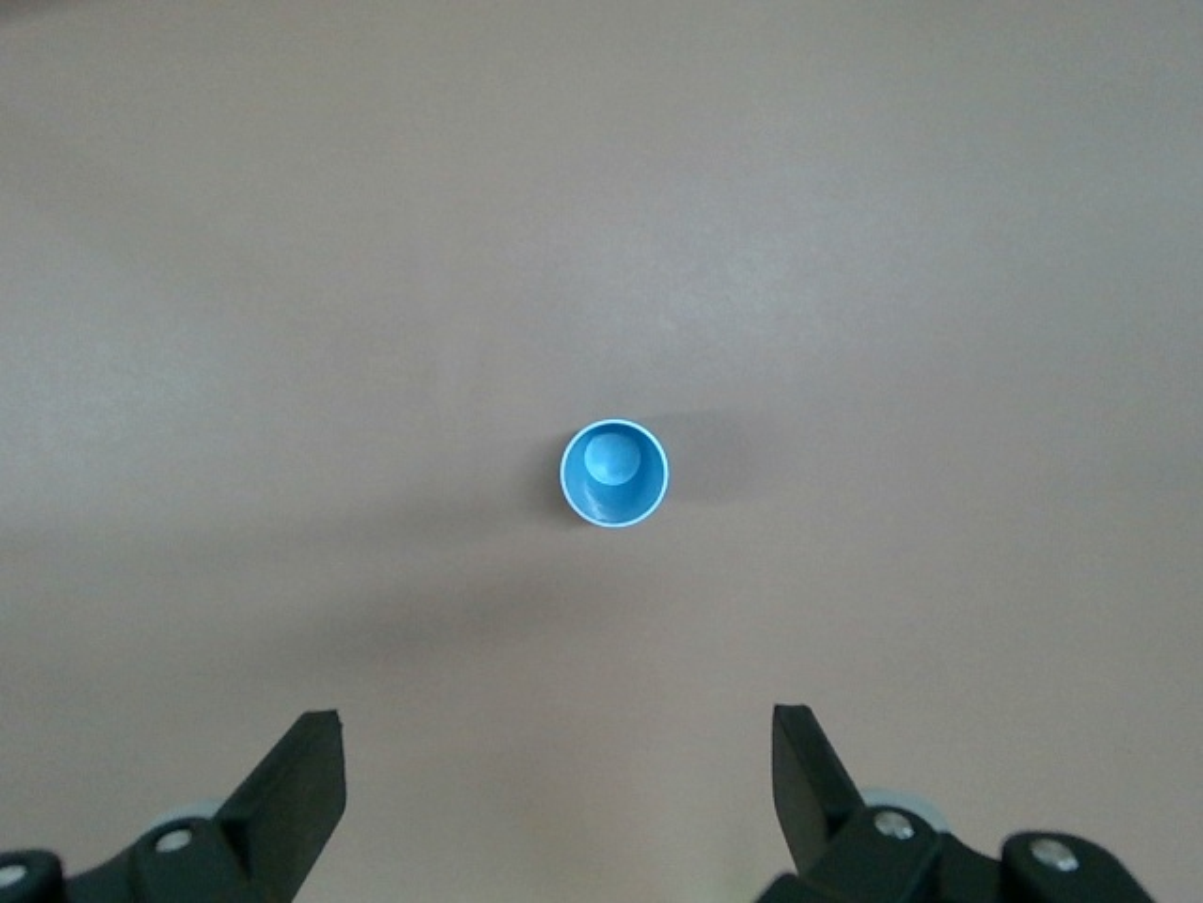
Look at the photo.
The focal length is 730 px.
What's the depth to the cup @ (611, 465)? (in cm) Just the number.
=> 62.9
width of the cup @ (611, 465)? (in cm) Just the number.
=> 8.8
